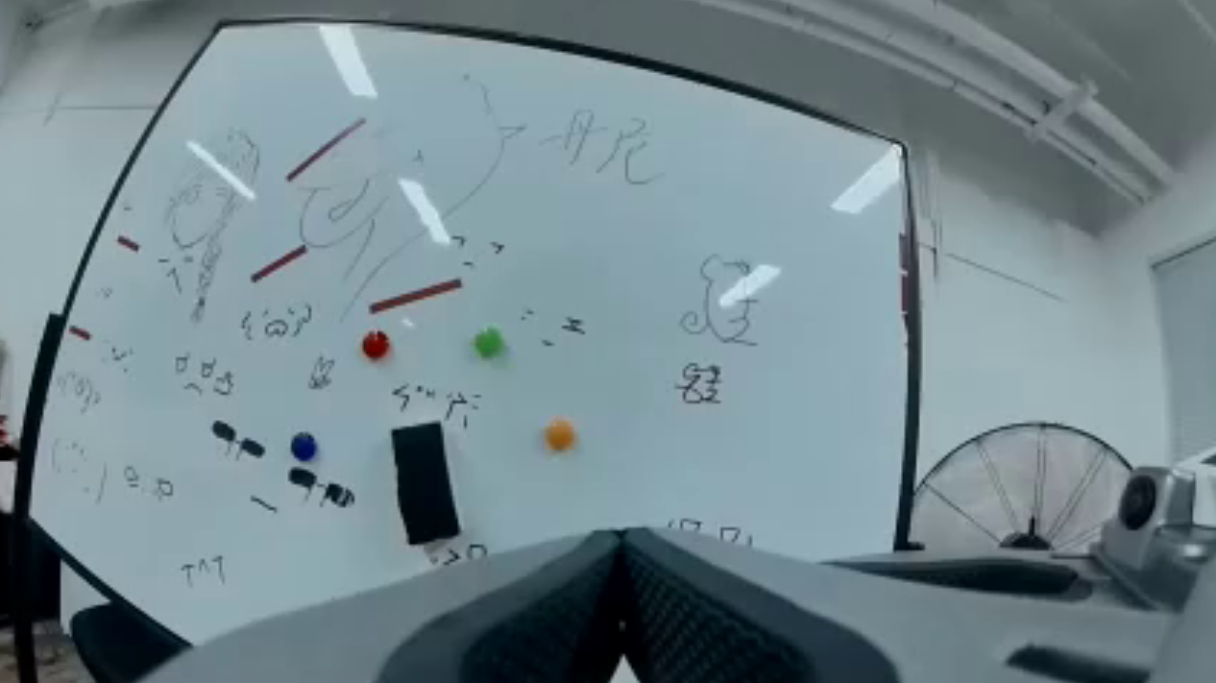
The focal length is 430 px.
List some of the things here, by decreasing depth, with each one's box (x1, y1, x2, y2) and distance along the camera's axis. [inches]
1. whiteboard: [32, 20, 913, 643]; 17.6 in
2. black whiteboard eraser: [392, 424, 461, 545]; 14.9 in

